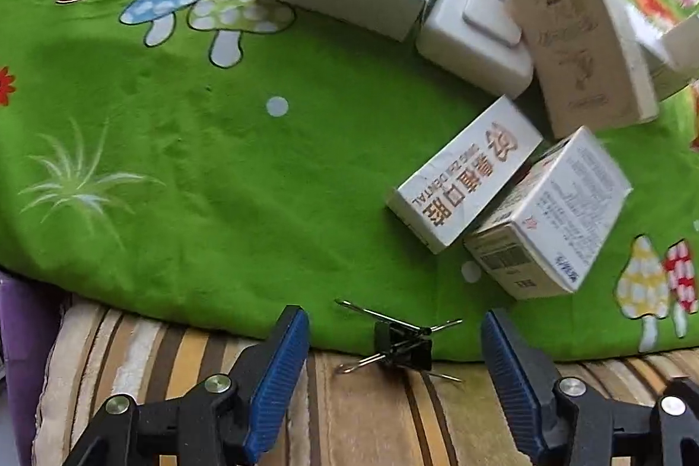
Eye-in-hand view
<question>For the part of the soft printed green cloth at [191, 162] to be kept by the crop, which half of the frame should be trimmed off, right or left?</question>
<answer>Right</answer>
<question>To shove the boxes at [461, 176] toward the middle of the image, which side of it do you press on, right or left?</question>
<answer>Right</answer>
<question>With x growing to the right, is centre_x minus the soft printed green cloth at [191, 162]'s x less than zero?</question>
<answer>No</answer>
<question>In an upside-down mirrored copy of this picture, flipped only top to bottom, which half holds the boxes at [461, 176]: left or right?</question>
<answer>Right</answer>
